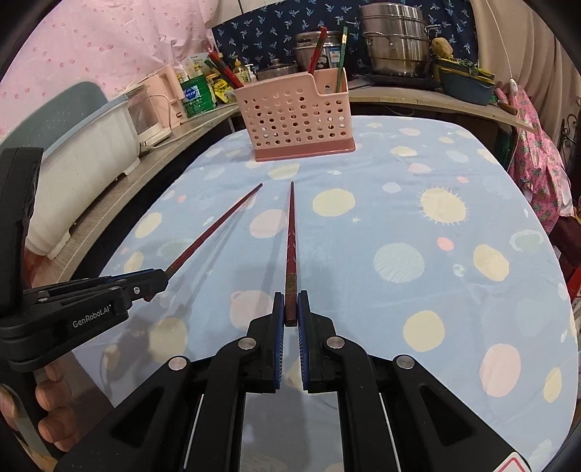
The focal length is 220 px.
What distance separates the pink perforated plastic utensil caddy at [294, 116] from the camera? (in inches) Its depth is about 12.9 inches.
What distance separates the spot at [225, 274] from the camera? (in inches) Its depth is about 9.1 inches.
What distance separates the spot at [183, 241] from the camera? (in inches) Its depth is about 11.2 inches.
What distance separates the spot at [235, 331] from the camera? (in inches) Its depth is about 7.2 inches.
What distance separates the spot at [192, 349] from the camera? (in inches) Its depth is about 6.9 inches.
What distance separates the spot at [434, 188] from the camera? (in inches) Its depth is about 9.7 inches.
